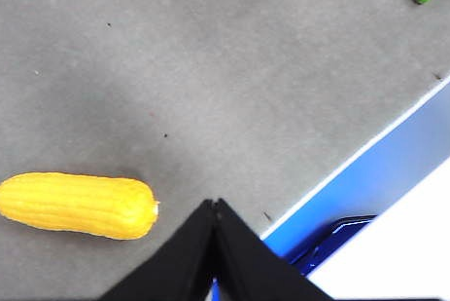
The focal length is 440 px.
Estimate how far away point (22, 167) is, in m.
0.393
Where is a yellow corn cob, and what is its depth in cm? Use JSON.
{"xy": [119, 208], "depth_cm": 33.3}
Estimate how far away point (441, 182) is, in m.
0.393
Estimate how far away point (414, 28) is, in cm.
44.7
